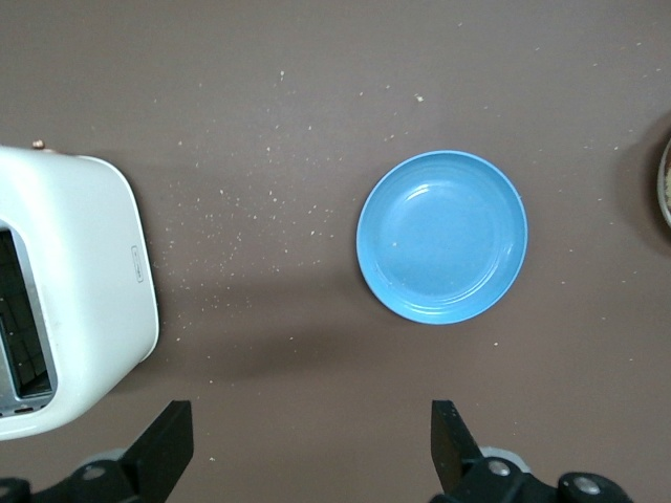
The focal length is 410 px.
Would a gripper starting at the right edge of the image have more or less risk of hitting the toaster than one at the left edge? -> less
From the camera's view, to which side is the gripper displaced from the toaster, right or left? -> right
